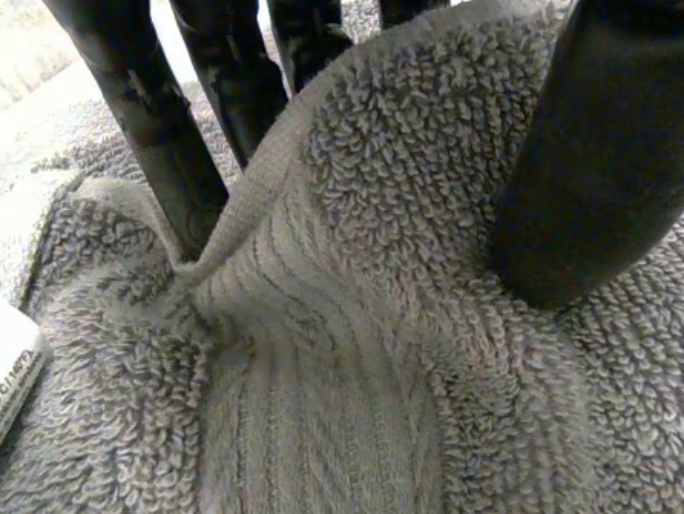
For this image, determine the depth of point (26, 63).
58.7 centimetres
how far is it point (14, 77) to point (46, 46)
4.2 centimetres
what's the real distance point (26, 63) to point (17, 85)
2.2 centimetres
